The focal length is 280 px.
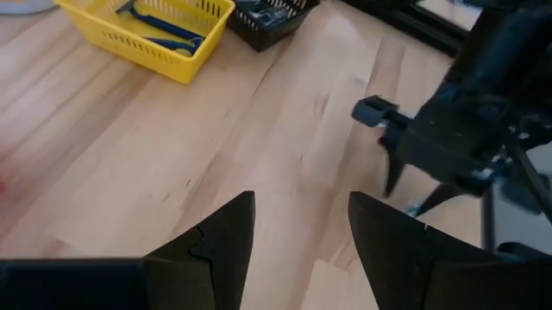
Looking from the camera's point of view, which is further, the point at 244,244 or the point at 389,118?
the point at 389,118

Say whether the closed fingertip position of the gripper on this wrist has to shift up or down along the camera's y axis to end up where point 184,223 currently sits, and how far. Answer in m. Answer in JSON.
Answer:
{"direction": "down", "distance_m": 0.043}

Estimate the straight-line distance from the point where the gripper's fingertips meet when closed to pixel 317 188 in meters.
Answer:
0.208

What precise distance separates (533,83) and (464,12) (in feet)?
1.616

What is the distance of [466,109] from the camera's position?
22.0cm

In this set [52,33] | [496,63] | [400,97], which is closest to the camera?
[496,63]

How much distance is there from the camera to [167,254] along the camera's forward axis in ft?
0.202

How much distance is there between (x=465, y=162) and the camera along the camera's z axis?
0.200 meters

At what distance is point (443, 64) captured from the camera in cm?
48.5

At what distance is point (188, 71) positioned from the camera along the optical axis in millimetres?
302

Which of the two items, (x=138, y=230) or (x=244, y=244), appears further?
(x=138, y=230)

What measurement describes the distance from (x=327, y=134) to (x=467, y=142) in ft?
0.547

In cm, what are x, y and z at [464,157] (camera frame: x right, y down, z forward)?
(13.4, 0.0, 20.0)

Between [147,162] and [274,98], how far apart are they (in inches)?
6.62

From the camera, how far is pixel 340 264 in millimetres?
282

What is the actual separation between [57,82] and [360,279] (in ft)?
1.236

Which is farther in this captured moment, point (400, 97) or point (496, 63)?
point (400, 97)

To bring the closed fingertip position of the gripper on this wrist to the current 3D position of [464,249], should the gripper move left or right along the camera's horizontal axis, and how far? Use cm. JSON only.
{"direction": "right", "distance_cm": 3.1}

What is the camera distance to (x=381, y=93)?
0.410m

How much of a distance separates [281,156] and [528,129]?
0.714 ft

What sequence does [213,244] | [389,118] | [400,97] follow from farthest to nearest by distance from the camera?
1. [400,97]
2. [389,118]
3. [213,244]

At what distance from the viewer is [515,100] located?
206mm

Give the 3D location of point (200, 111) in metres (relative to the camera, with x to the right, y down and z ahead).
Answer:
(-0.089, -0.053, 0.320)

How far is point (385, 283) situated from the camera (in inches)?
3.10

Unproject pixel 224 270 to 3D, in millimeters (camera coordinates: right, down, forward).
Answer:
(-13, 28, 69)

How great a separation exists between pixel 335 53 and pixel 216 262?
1.363 ft

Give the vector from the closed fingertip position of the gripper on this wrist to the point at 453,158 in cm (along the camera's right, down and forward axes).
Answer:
(11.9, -1.9, 9.5)
